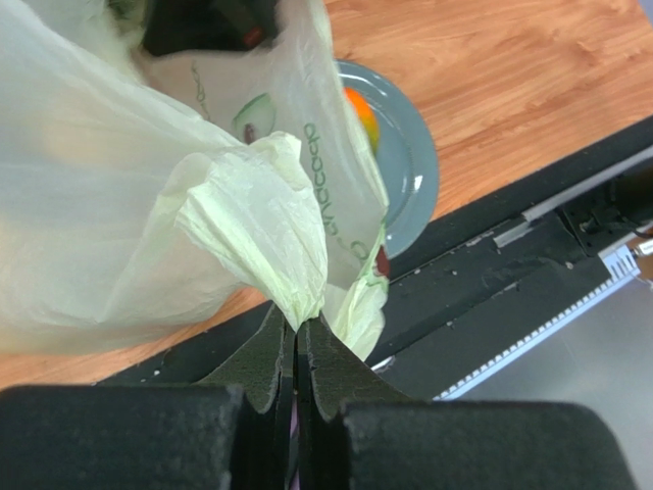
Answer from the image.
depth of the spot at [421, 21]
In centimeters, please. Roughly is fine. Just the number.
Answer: 54
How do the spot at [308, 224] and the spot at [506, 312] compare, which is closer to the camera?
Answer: spot at [308, 224]
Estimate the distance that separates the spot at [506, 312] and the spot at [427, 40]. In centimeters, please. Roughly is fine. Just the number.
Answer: 33
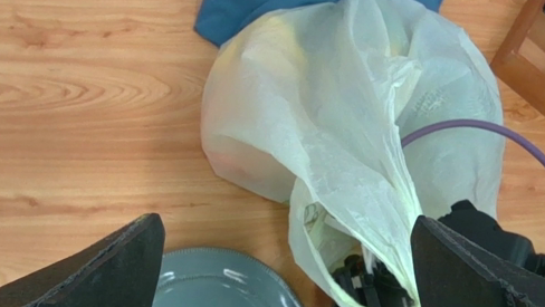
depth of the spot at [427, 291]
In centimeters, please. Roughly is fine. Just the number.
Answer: 13
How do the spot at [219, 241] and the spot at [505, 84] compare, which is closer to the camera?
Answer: spot at [219, 241]
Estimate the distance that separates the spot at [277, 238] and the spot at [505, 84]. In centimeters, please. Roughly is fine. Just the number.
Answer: 38
